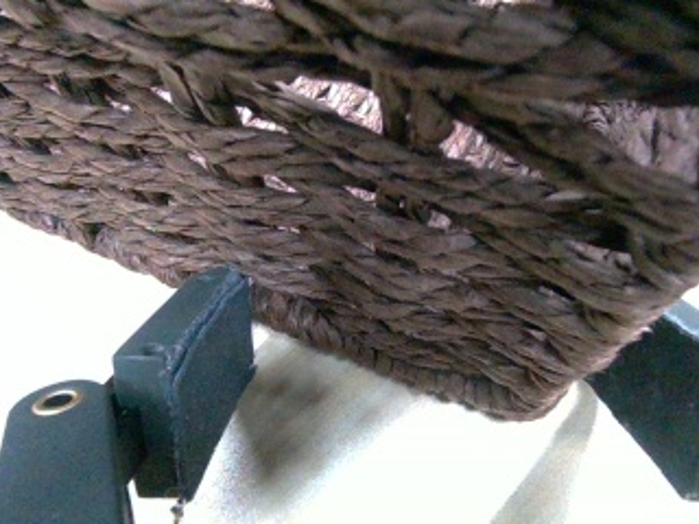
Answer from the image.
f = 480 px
Question: Can you tell how far the spot at pixel x=110, y=265 is from the camera in mm? Format: JSON
Answer: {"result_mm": 116}

Question: In three-dimensional space, how far apart are the spot at pixel x=422, y=291 and the spot at pixel x=105, y=367 in mm? Format: JSON
Answer: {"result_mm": 74}

Question: Camera-to-spot at pixel x=105, y=367 range in mm? Format: JSON
Answer: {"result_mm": 100}

Question: Which of the spot at pixel x=381, y=328 and the spot at pixel x=31, y=256 is the camera farther from? Format: JSON
Answer: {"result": "spot at pixel x=31, y=256"}

Question: How far is the spot at pixel x=175, y=162 located from the spot at pixel x=381, y=328 in mm? Format: JSON
Answer: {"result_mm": 40}

Question: Tell me the distance between the camera and the spot at pixel x=422, y=291. I need it in mm. Format: JSON
Answer: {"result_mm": 60}

Question: Say how far the spot at pixel x=31, y=256 is from the spot at pixel x=110, y=265. I need it in mm. Format: JSON
Answer: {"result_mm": 20}

Question: Report the depth value at the spot at pixel x=501, y=400. I need it in mm. Format: JSON
Answer: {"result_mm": 76}

